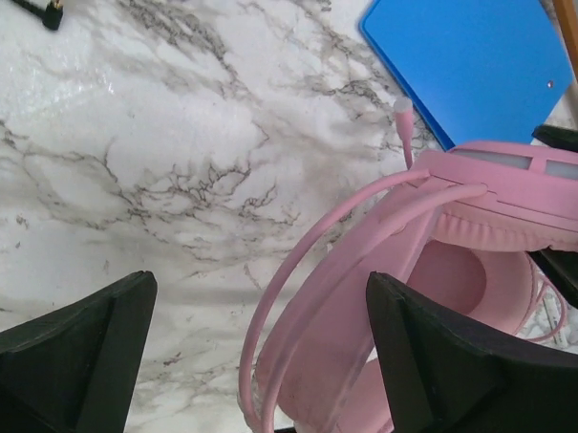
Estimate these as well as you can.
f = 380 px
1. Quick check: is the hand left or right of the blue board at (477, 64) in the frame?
left
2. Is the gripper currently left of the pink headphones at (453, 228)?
yes
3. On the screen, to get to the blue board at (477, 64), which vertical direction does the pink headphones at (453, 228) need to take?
up
